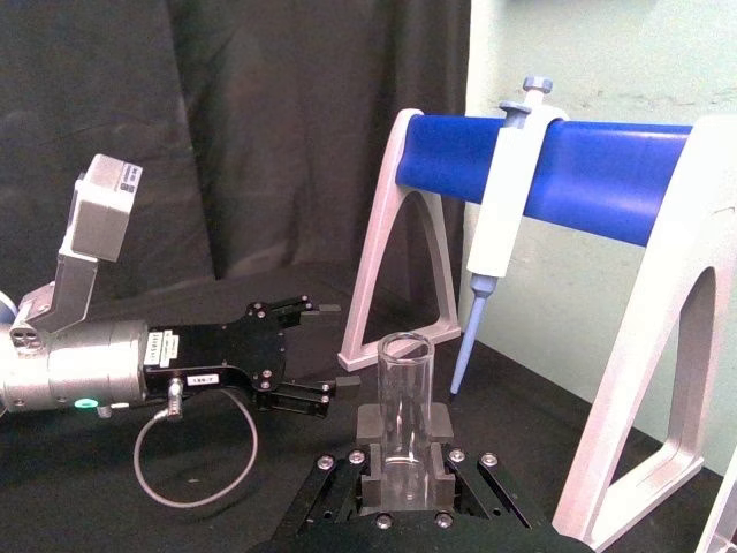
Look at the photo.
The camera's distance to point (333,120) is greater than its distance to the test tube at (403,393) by 62.6 cm.
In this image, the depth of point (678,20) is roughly 56.4 cm.
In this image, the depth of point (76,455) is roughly 39.0 cm.
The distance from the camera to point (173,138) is 65.3 cm.
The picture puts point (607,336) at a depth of 74.3 cm.
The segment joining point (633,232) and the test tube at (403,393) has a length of 20.1 cm.
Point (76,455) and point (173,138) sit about 44.3 cm from each other.
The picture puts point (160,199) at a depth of 66.9 cm.
